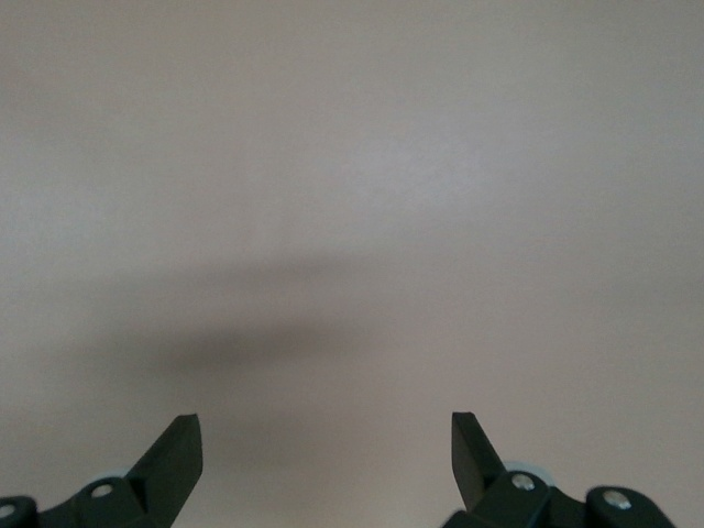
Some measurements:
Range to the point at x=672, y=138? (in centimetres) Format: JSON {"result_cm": 50.9}
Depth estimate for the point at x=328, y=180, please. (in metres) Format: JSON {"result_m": 0.525}
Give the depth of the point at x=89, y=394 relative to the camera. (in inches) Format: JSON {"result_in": 21.4}
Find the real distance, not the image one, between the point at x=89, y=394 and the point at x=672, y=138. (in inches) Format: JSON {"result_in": 31.3}
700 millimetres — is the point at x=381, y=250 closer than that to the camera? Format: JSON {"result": true}
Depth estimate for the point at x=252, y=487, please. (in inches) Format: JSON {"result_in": 22.2}
